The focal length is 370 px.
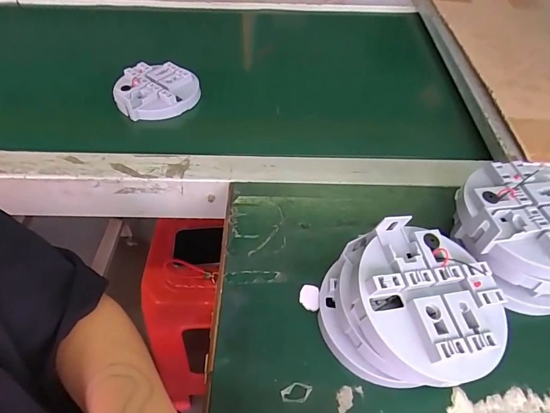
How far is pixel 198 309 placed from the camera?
0.610 m

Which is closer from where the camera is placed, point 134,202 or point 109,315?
point 109,315

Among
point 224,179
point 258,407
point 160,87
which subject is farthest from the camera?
point 160,87

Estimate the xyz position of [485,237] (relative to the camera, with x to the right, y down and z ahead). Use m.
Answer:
(0.156, 0.023, 0.273)

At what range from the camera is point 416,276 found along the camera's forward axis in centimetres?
24.1

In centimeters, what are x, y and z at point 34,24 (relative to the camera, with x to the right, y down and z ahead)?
(-56.8, -42.9, 87.4)

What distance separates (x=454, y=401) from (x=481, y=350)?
52 millimetres

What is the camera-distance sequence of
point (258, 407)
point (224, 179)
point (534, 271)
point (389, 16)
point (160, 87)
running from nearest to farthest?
point (258, 407) < point (534, 271) < point (224, 179) < point (160, 87) < point (389, 16)

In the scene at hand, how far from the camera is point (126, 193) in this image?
38.3 cm

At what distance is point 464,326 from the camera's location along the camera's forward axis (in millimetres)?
228

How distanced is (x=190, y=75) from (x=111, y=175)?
0.619 ft

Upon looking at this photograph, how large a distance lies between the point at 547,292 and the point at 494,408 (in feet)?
0.319

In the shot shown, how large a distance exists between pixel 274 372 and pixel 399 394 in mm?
86

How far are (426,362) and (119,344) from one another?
0.208 meters

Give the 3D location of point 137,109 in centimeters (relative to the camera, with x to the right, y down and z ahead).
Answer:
(-16.2, -11.4, 43.6)

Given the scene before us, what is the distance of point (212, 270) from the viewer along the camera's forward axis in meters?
0.621

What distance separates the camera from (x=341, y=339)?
25.5cm

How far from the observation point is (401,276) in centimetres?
23.7

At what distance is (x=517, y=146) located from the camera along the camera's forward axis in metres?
0.389

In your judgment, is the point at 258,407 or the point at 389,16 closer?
the point at 258,407

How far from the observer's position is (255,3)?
693 millimetres

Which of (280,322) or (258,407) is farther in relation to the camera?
(280,322)

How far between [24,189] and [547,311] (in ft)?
1.590
